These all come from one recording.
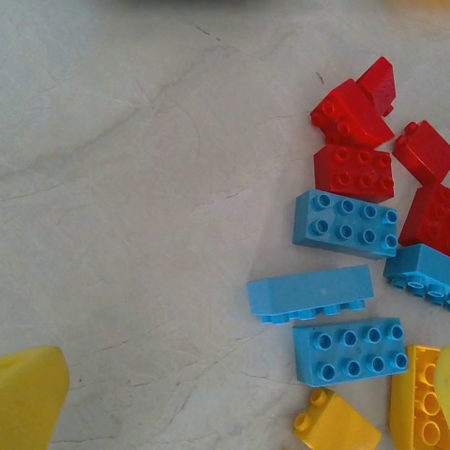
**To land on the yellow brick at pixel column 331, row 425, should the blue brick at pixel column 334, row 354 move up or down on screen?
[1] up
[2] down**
[2] down

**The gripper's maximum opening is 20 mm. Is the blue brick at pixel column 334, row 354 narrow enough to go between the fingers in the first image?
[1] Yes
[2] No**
[2] No

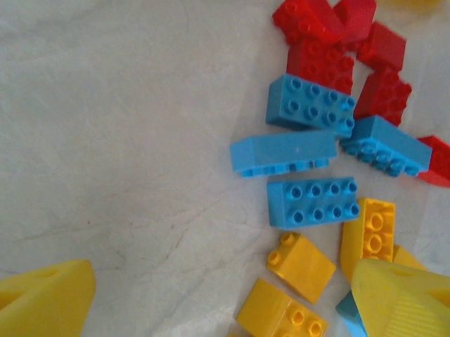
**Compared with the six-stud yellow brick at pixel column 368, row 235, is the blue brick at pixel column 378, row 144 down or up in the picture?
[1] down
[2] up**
[2] up

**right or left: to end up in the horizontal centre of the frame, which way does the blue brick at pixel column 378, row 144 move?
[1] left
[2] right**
[1] left

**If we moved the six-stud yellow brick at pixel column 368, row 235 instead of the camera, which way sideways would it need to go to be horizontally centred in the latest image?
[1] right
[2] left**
[2] left

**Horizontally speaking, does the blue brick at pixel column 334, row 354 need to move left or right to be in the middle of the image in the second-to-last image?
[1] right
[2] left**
[2] left

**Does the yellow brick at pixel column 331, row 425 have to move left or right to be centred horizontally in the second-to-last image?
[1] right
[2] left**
[2] left

